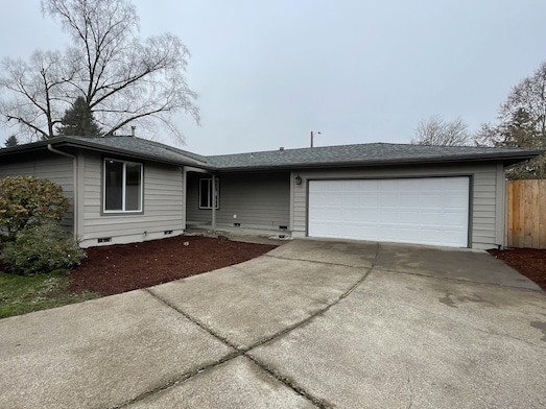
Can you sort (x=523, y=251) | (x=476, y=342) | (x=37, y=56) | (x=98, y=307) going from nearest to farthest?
(x=476, y=342)
(x=98, y=307)
(x=523, y=251)
(x=37, y=56)

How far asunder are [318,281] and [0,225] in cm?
648

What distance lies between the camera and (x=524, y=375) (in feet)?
7.88

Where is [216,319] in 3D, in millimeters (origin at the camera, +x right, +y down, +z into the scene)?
(-649, 1317, 3250)

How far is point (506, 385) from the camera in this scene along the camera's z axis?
88.9 inches

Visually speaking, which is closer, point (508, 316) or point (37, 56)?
point (508, 316)

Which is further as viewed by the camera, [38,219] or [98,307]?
[38,219]

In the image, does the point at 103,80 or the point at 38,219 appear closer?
the point at 38,219

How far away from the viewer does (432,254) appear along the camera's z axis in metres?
7.02

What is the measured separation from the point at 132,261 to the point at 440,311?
18.7 feet

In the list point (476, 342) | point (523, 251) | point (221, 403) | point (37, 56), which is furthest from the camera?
point (37, 56)

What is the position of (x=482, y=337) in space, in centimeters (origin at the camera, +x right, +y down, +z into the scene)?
(218, 139, 304)

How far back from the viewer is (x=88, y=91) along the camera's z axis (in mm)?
20282

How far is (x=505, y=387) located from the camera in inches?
87.8

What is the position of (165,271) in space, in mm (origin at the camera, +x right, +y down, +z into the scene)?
(-2023, 1265, 5316)

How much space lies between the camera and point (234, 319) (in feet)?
10.7

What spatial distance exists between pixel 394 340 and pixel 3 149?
30.9ft

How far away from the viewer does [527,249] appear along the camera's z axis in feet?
25.2

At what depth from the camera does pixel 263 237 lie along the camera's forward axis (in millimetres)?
9826

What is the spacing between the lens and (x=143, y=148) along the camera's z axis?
946 cm

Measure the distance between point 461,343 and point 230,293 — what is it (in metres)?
2.80

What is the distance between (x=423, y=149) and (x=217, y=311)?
27.7 ft

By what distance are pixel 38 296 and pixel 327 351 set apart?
13.3 feet
